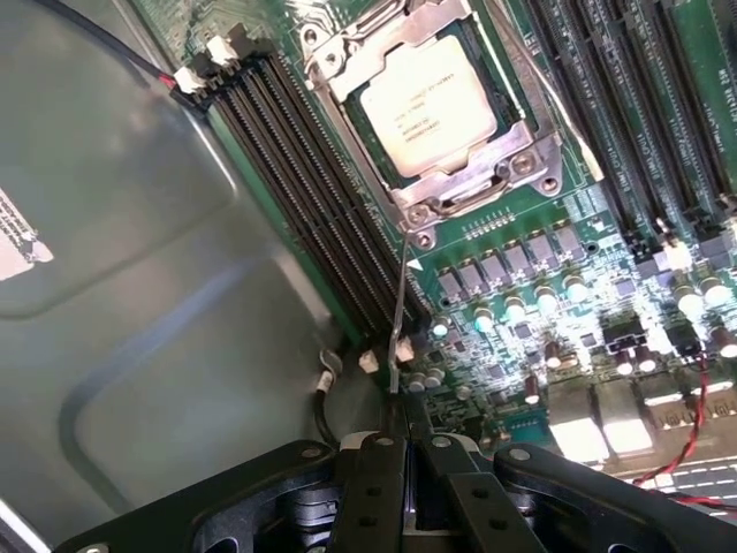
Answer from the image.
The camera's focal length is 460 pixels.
Q: Work out how far the spot at pixel (380,449) is from the camera's viewpoint. Roughly is fine. Use a full sentence.
A: The distance between the lens and the spot at pixel (380,449) is 104 millimetres.
Q: Which one's nearer, the spot at pixel (453,165) or the spot at pixel (40,334)? Use a full sentence.
A: Of the two, the spot at pixel (453,165) and the spot at pixel (40,334), the one nearest the camera is the spot at pixel (40,334).
Q: How much distance separates the camera from the spot at pixel (455,167)? Roughly is fine. Use a full sentence.
A: The range from the camera to the spot at pixel (455,167) is 180 millimetres.
Q: Kindly provide the distance between the spot at pixel (455,167) and the spot at pixel (392,93). Roughly is fine. Use a full sentence.
A: The straight-line distance between the spot at pixel (455,167) and the spot at pixel (392,93) is 37 millimetres.
Q: Estimate the camera's range to the spot at pixel (270,88). Roughly is fine. Use a full sentence.
A: In camera coordinates, the spot at pixel (270,88) has a depth of 191 millimetres.
Q: What is the distance between the camera and the spot at pixel (392,93)? Roughly is fine. Use a full sentence.
A: In this image, the depth of the spot at pixel (392,93) is roughly 173 millimetres.
